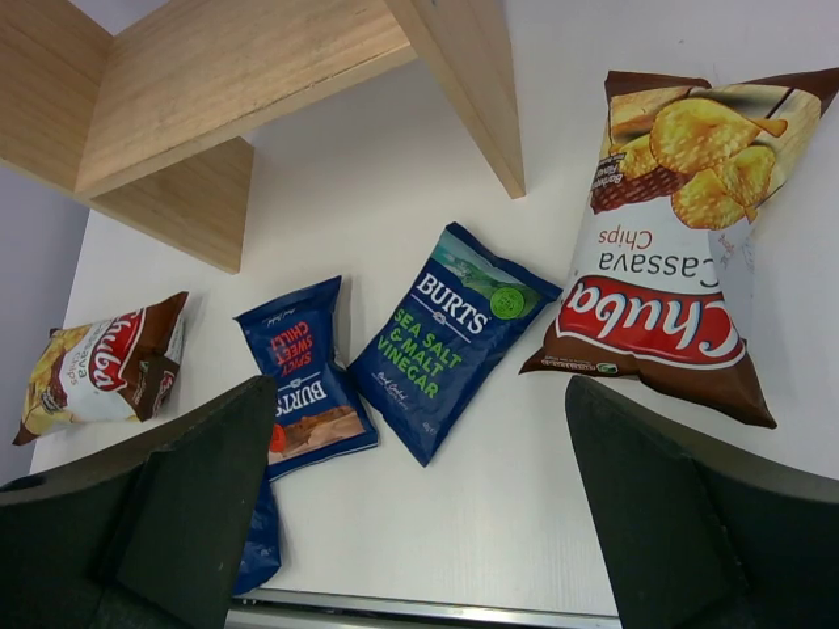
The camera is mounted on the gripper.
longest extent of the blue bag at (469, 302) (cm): 18.7
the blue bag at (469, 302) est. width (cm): 10.9
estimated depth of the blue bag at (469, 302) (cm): 46.5
